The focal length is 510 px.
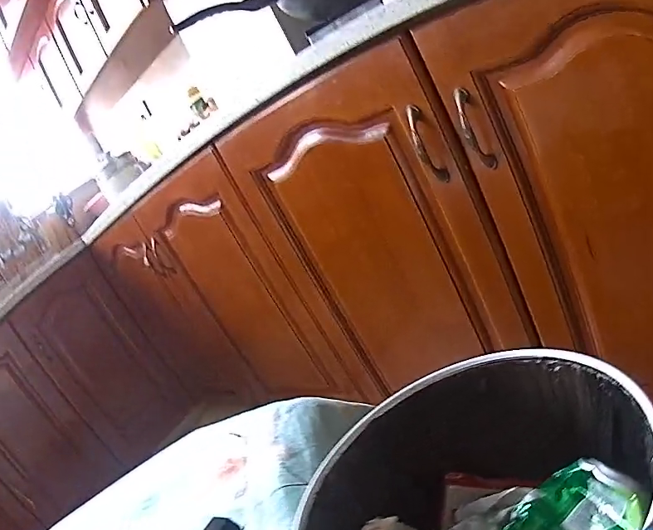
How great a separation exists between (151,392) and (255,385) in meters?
0.494

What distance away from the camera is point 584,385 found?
26.1cm

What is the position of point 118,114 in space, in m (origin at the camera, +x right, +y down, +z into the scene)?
(-0.958, -0.714, 2.120)

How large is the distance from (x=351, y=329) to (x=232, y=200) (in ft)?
1.135

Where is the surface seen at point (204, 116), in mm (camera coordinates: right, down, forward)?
(-420, -506, 1638)

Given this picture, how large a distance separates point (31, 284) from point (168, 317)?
1.623 ft

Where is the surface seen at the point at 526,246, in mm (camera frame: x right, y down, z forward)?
(268, -31, 657)

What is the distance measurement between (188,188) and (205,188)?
2.15 inches

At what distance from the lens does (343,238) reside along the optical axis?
86.0 cm

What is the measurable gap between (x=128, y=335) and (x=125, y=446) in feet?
1.207

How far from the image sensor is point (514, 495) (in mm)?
261

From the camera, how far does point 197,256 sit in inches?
46.42

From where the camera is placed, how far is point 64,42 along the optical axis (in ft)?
5.124

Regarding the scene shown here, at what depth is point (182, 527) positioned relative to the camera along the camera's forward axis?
1.175 feet

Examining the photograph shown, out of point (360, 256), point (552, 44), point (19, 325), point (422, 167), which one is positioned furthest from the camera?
point (19, 325)

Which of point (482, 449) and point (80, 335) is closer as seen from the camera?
point (482, 449)

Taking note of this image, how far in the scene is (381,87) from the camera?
25.98 inches

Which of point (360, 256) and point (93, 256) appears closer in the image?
point (360, 256)

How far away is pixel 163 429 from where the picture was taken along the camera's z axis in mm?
1653

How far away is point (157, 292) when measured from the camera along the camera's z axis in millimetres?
1424

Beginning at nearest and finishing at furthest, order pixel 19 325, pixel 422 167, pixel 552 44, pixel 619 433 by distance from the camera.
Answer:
pixel 619 433, pixel 552 44, pixel 422 167, pixel 19 325

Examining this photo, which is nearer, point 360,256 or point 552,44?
point 552,44

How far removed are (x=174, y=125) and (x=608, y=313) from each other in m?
1.577
